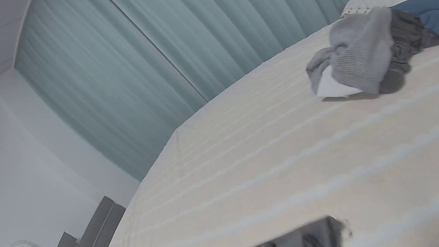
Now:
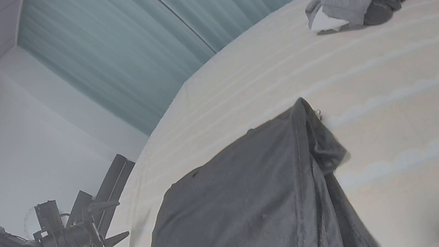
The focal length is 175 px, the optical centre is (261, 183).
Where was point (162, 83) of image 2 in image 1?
[153, 128]
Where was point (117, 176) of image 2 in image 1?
[103, 220]
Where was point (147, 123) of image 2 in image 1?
[136, 167]
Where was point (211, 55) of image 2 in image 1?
[202, 104]
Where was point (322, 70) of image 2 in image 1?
[340, 157]
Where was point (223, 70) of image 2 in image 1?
[217, 127]
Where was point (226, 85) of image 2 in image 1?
[222, 150]
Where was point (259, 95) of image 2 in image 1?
[265, 177]
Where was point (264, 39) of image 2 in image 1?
[260, 96]
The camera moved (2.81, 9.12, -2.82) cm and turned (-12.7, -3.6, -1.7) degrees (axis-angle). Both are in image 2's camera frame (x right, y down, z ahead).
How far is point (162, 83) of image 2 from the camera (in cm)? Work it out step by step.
In image 1: (153, 128)
Lens distortion: too large to triangulate
Estimated depth ≈ 154.4 cm
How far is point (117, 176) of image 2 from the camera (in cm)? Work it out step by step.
In image 1: (103, 220)
Lens distortion: too large to triangulate
Estimated depth ≈ 183.9 cm
